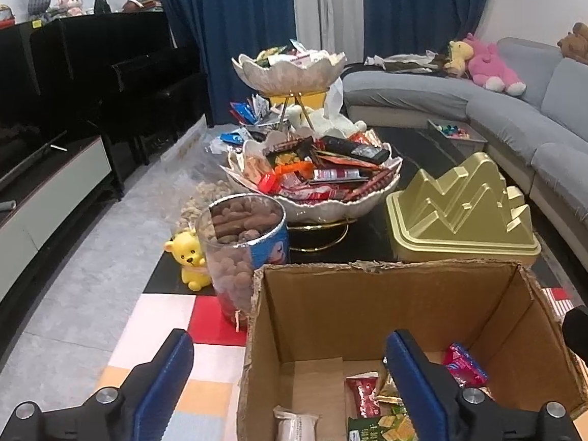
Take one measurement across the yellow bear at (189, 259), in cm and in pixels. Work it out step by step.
Actual size ≈ 8.4 cm
Opposite edges: (176, 234), (205, 286)
Size in pixels = √((205 - 176)² + (286 - 234)²) = 60 px
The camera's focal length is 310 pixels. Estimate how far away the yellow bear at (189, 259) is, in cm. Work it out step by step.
Distance = focal length × actual size / size in pixels = 310 × 8.4 / 60 = 43.4 cm
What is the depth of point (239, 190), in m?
0.429
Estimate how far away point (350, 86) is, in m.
1.648
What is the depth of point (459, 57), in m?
1.802
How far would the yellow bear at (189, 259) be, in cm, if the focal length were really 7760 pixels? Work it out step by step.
Distance = focal length × actual size / size in pixels = 7760 × 8.4 / 60 = 1086.4 cm
